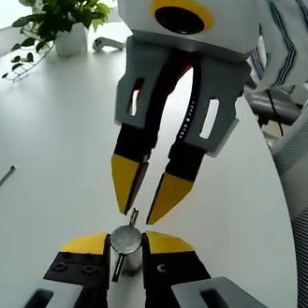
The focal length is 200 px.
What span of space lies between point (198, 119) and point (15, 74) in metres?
0.687

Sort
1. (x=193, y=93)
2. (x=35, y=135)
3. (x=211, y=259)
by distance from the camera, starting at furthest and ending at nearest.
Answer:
(x=35, y=135) → (x=211, y=259) → (x=193, y=93)

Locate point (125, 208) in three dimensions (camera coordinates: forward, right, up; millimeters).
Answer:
(145, -20, -41)

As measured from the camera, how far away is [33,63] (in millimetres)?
603

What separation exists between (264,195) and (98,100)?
0.328 m

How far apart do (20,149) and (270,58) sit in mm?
342

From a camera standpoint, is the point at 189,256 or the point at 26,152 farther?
the point at 26,152

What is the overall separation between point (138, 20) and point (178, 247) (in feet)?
0.389

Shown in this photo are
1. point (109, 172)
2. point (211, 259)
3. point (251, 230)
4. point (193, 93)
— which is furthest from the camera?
point (109, 172)

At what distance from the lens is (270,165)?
0.848 feet

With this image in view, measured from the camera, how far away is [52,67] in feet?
1.768

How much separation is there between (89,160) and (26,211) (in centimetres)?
10.5

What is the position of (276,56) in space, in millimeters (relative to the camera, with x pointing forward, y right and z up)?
(137, 114, 83)

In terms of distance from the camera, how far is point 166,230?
0.185m

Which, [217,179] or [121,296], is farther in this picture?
[217,179]

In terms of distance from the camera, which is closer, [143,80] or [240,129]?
[143,80]

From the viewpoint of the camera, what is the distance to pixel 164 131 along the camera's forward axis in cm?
30.2

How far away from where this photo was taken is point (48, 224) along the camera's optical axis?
0.578 ft

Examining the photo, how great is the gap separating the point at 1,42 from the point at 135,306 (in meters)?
1.670

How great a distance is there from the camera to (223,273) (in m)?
0.154

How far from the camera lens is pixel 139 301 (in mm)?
133

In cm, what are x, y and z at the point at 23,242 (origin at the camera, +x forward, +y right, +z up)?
(15.6, -12.9, -9.4)

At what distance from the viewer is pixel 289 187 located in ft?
0.796
